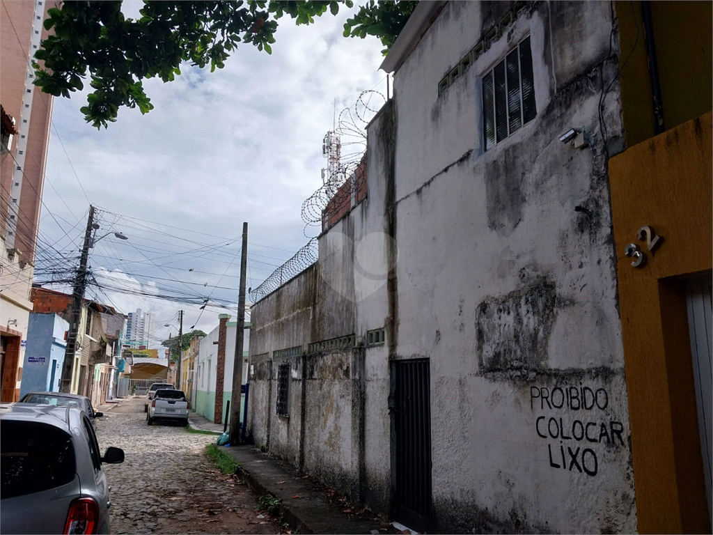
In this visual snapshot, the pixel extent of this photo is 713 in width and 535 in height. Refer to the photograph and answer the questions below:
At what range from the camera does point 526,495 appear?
14.1 feet

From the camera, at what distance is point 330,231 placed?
10.1 meters

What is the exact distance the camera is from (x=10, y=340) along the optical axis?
16.7 metres

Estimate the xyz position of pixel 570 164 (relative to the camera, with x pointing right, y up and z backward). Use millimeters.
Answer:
(1620, 777, -4121)

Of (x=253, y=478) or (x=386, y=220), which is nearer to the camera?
(x=386, y=220)

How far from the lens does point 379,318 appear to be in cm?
741

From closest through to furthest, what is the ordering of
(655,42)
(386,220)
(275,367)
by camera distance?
(655,42) → (386,220) → (275,367)

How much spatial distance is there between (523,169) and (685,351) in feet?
6.71

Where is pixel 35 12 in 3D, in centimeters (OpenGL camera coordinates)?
(-1399, 1113, -2377)

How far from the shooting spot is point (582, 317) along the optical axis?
3.89 m

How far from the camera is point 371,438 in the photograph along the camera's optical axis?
7.32 meters

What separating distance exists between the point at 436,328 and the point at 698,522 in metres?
3.15

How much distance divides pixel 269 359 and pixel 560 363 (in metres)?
10.4

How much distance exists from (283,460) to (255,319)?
18.1ft

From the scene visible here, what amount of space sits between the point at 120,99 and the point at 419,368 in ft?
14.6

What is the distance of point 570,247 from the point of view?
13.3ft

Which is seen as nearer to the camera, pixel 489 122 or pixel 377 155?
pixel 489 122

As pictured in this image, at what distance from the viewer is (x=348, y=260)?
347 inches

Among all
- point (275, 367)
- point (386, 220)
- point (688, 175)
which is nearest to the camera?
point (688, 175)

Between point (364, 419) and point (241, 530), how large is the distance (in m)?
2.11

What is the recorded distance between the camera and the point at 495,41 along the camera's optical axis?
5316 mm

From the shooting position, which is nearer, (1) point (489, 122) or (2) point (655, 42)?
(2) point (655, 42)

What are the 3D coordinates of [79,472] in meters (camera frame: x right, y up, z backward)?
(-1.69, -1.25, -3.32)
